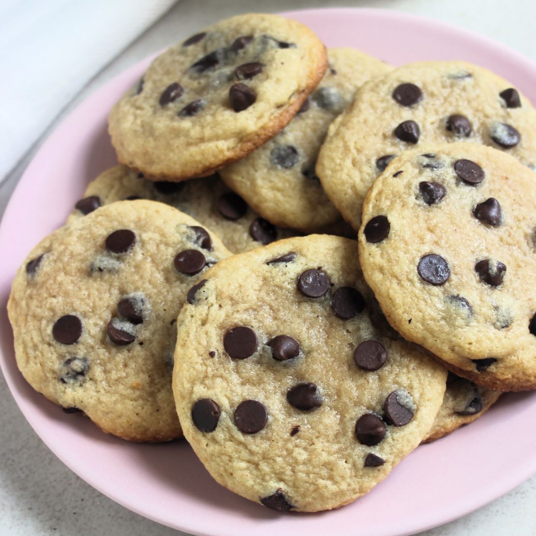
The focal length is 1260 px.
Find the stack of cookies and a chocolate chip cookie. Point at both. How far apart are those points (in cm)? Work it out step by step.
Stack of cookies: at (288, 271), depth ≈ 34.8 cm
Chocolate chip cookie: at (299, 378), depth ≈ 33.8 cm
Gap in the image plane ≈ 2.9 cm
Depth gap = 34.8 − 33.8 = 1.0 cm
Distance = √(gap in the image plane² + depth gap²) = √(2.9² + 1.0²) = 3.1 cm
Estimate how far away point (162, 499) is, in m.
0.34
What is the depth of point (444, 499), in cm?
33.2
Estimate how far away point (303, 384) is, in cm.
33.4
